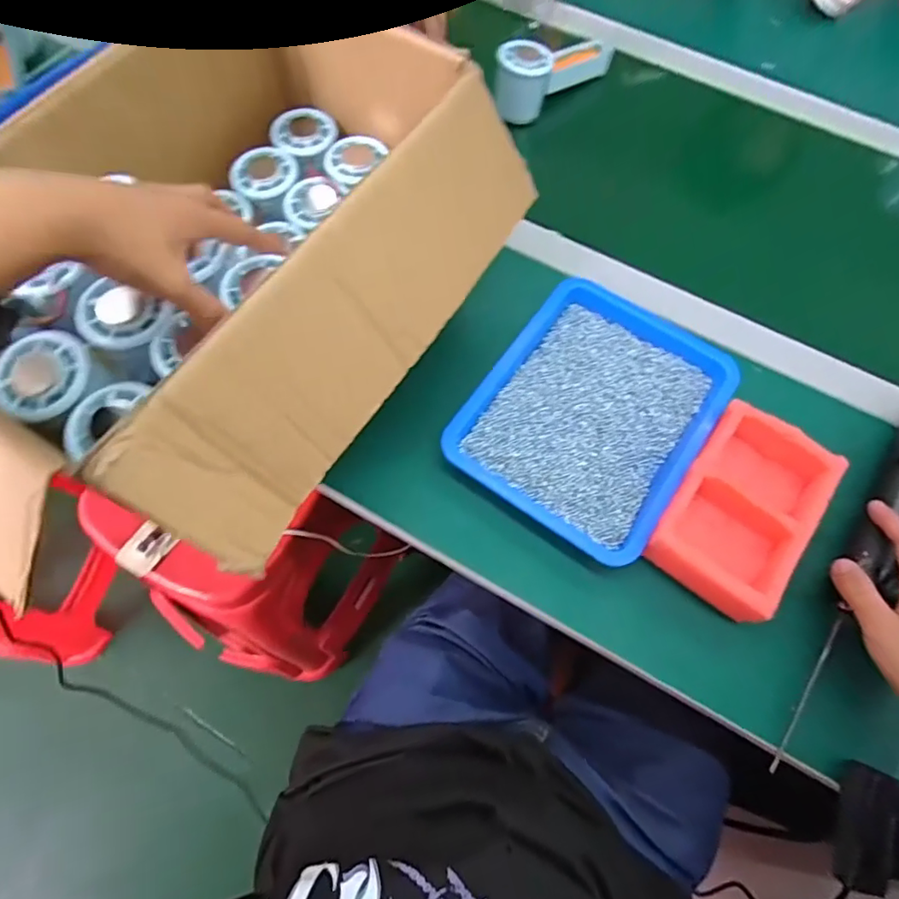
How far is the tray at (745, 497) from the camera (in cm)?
42.4
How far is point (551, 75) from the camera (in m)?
0.602
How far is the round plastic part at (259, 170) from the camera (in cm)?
49.4
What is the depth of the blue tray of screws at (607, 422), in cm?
47.3
